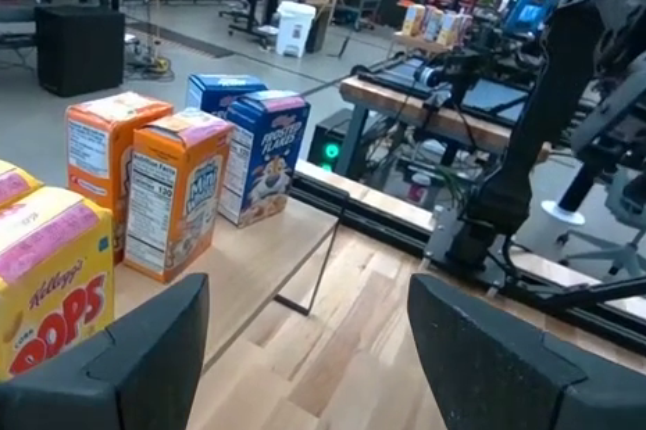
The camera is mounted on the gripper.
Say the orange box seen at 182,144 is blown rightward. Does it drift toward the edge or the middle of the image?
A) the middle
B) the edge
A
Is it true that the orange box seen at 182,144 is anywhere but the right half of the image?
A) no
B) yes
B
